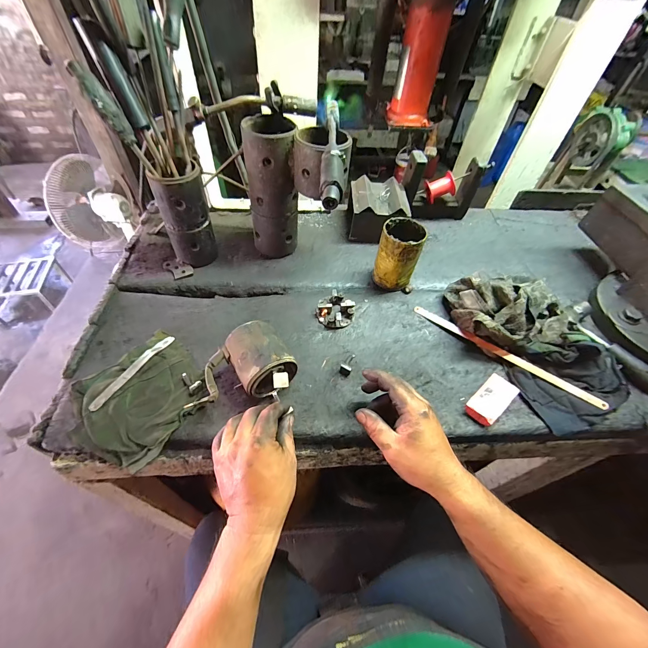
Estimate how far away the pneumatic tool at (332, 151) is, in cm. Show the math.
Opposite edges: (337, 102), (330, 212)
True size across the view ≈ 15.5 cm
Apparent size = sqrt((337 - 330)^2 + (212 - 102)^2) = 110 px
Focal length ≈ 310 px
Depth = focal length * true size / apparent size = 310 * 15.5 / 110 = 43.7 cm
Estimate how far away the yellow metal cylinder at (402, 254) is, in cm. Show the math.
Opposite edges: (409, 217), (388, 291)
True size across the view ≈ 14.2 cm
Apparent size = sqrt((409 - 388)^2 + (291 - 217)^2) = 77 px
Depth = focal length * true size / apparent size = 310 * 14.2 / 77 = 57.2 cm
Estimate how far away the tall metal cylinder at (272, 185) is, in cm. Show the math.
Opposite edges: (266, 114), (277, 258)
True size across the view ≈ 27.0 cm
Apparent size = sqrt((277 - 266)^2 + (258 - 114)^2) = 144 px
Depth = focal length * true size / apparent size = 310 * 27.0 / 144 = 58.1 cm
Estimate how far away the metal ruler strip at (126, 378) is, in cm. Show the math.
Opposite edges: (89, 410), (170, 336)
True size across the view ≈ 16.7 cm
Apparent size = sqrt((170 - 89)^2 + (410 - 336)^2) = 110 px
Depth = focal length * true size / apparent size = 310 * 16.7 / 110 = 47.1 cm
